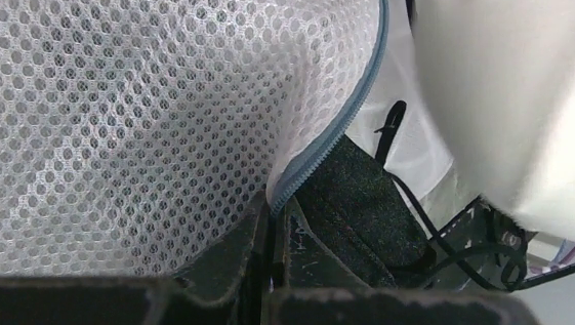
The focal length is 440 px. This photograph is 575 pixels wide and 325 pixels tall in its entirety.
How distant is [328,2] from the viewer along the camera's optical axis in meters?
0.119

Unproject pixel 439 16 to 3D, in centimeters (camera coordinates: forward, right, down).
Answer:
(14.4, 5.0, -4.8)

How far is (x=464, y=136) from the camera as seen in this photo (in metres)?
0.151

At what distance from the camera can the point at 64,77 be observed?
0.385ft

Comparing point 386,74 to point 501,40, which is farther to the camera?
point 386,74

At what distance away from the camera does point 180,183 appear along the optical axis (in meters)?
0.132

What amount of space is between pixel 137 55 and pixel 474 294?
0.107m

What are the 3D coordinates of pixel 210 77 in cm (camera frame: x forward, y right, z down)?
(12.1, -2.1, -2.3)

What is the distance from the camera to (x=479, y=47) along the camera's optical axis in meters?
0.135

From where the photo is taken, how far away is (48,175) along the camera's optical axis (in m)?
0.123

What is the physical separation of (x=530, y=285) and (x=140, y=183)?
0.426m

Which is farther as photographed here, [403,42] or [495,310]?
[403,42]

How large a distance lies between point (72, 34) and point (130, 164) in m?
0.038

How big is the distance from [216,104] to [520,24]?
9.0 cm

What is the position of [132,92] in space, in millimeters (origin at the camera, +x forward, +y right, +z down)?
(121, -42, -19)

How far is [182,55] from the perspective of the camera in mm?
118

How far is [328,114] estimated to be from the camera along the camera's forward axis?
115 millimetres

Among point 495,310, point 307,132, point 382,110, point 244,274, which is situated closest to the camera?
point 495,310

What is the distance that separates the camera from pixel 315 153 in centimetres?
11.6

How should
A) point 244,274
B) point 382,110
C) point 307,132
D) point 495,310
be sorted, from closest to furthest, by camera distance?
point 495,310, point 244,274, point 307,132, point 382,110

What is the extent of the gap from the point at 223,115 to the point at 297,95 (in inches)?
0.89

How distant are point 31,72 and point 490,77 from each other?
0.131 metres

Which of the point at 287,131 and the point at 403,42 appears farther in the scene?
the point at 403,42
